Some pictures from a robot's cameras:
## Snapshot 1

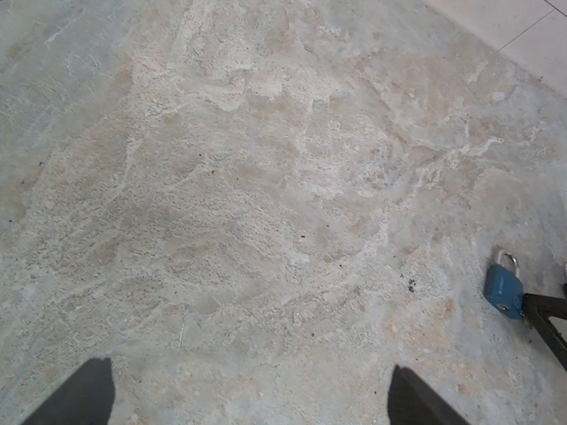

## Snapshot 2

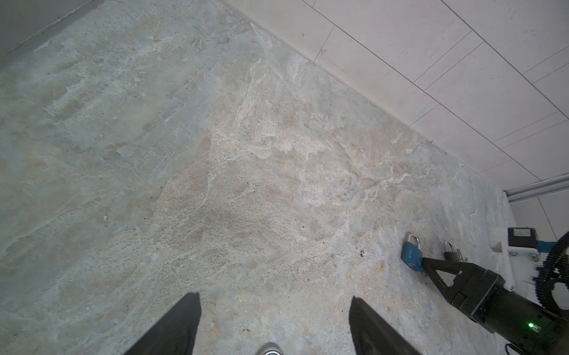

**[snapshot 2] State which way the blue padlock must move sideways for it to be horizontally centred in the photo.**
left

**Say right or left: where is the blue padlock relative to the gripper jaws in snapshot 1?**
right

